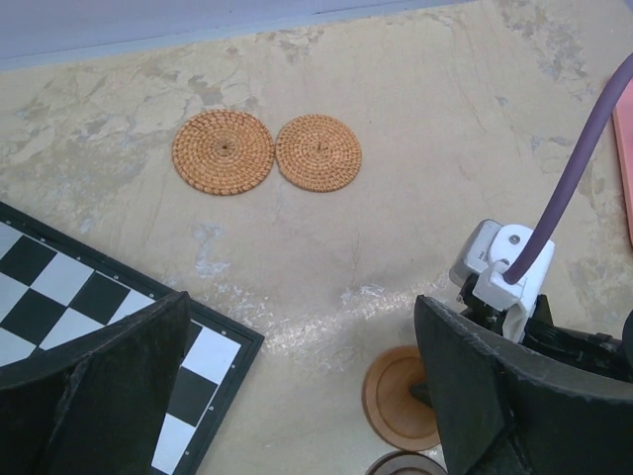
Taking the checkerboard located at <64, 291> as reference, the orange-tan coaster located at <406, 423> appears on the right side in the photo.
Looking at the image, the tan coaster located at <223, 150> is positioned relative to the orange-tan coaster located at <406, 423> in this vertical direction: up.
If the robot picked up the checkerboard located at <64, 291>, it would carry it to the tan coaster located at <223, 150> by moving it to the right in the frame.
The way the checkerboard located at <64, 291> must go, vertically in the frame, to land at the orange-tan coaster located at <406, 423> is down.
